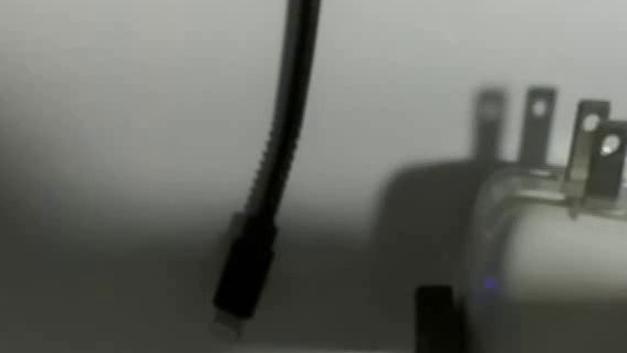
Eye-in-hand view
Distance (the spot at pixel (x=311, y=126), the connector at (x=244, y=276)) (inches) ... 1.3
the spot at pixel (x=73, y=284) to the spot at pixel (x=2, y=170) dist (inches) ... 1.0
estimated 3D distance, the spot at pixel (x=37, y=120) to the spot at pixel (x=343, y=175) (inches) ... 2.2
